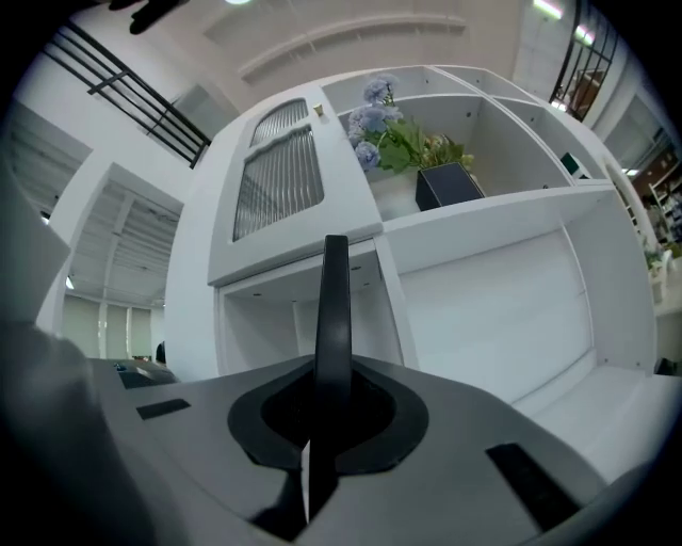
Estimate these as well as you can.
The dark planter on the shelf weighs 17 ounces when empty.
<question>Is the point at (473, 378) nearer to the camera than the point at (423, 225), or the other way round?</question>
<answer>The point at (423, 225)</answer>
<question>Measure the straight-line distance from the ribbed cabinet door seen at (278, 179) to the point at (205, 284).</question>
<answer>731 mm</answer>
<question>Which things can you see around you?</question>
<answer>I can see a white cabinet with shelves and a glass-panelled door, blue flowers with green leaves in a dark planter, black railings and ceiling lights.</answer>
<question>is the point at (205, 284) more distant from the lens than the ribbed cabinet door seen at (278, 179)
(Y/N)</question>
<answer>Y</answer>
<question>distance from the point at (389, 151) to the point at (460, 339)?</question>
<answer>438 mm</answer>
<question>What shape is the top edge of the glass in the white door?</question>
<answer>Arched</answer>
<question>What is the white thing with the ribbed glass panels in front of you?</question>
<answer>A cabinet door</answer>
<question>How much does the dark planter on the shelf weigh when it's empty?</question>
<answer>The dark planter weighs 17 ounces when empty.</answer>
